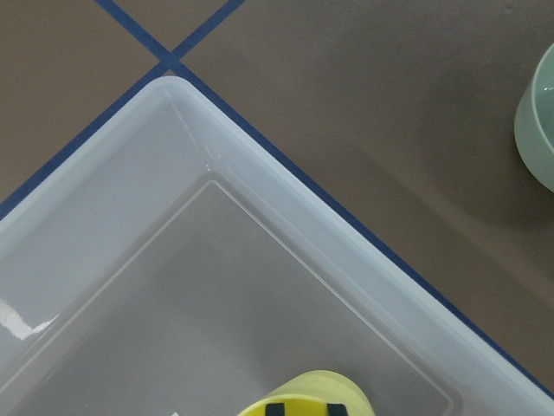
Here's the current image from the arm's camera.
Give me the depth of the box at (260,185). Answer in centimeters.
I'd say 22.6 cm.

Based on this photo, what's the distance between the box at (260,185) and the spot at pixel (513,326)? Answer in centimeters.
I'd say 18.3 cm.

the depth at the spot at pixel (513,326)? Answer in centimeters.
That's 25.3 cm.

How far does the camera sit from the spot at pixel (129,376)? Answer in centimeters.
The depth is 25.3 cm.

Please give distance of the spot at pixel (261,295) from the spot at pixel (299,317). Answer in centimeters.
My estimate is 2.8 cm.

